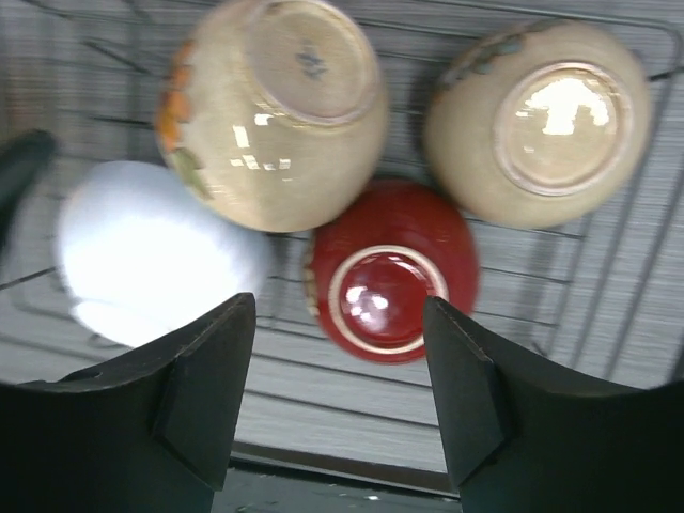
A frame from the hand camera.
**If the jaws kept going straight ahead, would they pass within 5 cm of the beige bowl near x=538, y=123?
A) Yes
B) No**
B)

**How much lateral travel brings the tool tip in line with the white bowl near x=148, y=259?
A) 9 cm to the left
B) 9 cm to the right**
A)

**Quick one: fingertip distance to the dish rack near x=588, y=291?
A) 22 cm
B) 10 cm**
A)

